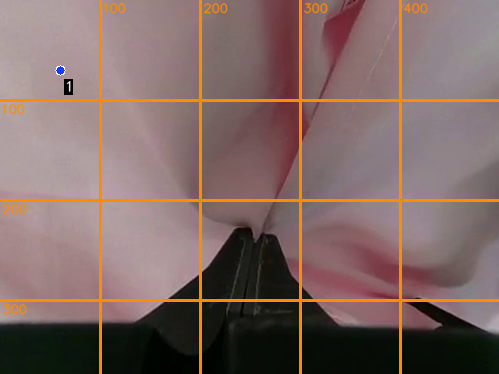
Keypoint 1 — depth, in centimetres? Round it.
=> 13
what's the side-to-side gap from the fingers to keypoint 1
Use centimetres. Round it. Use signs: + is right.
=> -5
